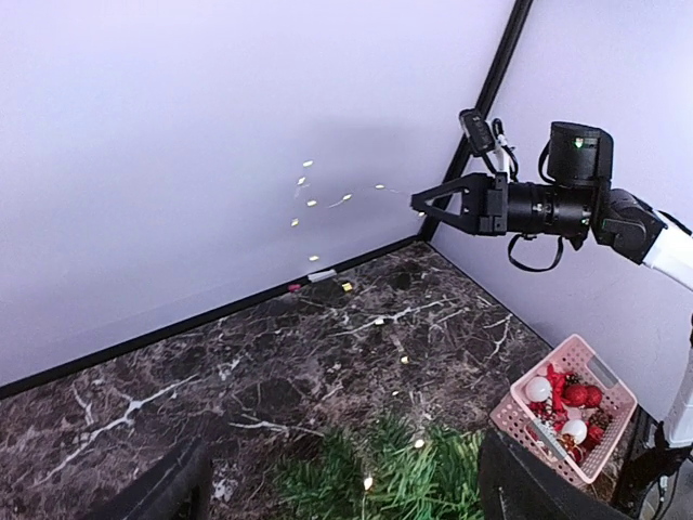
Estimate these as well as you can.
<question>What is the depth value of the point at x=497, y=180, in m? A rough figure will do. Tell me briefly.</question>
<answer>The z-distance from the camera to the point at x=497, y=180 is 0.34 m.</answer>
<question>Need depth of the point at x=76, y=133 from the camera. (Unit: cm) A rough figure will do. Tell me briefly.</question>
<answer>The depth of the point at x=76, y=133 is 30 cm.</answer>
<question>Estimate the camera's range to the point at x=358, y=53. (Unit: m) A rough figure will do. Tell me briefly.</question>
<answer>The point at x=358, y=53 lies at roughly 0.48 m from the camera.</answer>
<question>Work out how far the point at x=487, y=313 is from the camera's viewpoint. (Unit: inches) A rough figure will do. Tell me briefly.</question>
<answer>The estimated depth of the point at x=487, y=313 from the camera is 30 in.</answer>
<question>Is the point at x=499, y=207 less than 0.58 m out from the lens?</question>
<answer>Yes.</answer>
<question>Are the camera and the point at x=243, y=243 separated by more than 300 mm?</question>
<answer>Yes.</answer>
